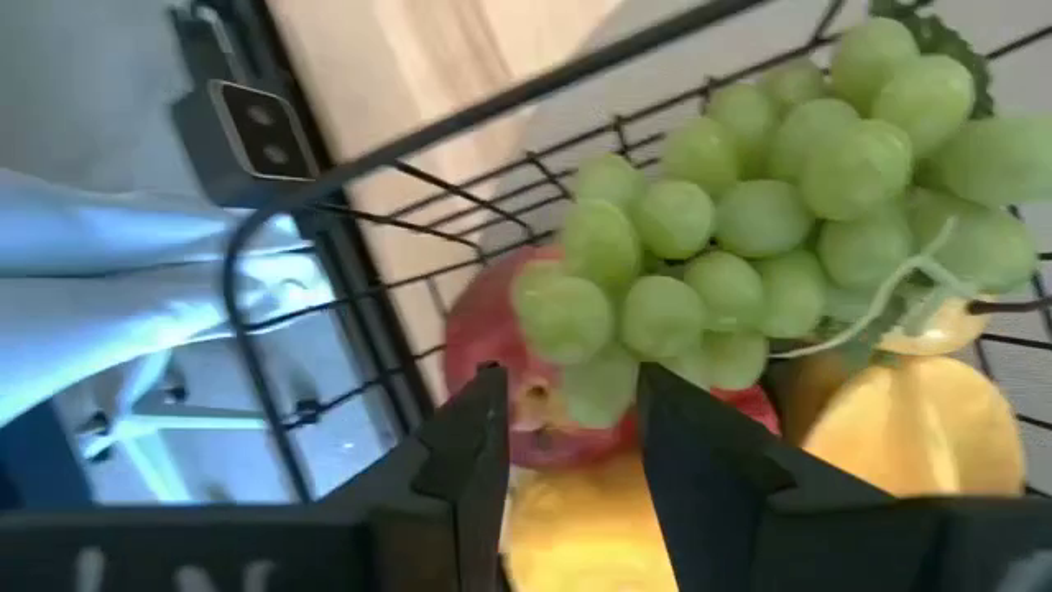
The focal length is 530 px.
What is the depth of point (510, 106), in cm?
11.1
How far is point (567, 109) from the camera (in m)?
0.228
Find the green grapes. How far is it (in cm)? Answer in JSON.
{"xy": [773, 231], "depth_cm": 10.9}
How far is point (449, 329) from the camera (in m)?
0.167
